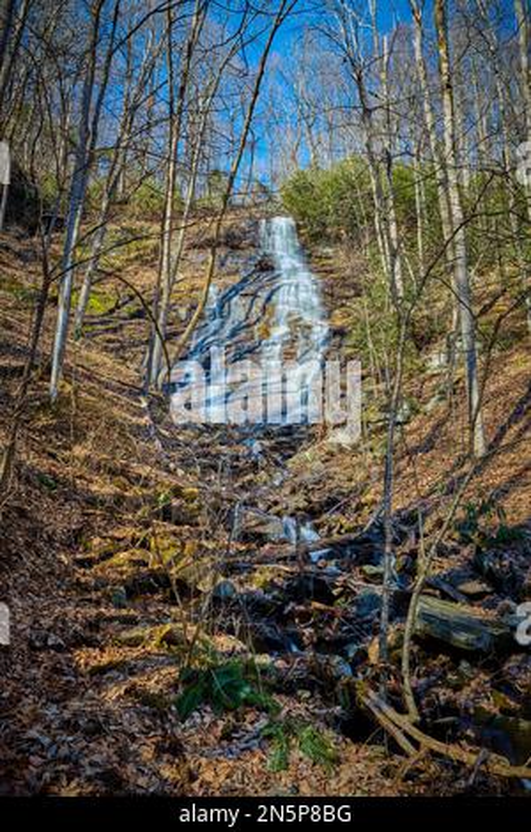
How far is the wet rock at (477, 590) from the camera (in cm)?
485.9
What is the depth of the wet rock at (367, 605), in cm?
465.8
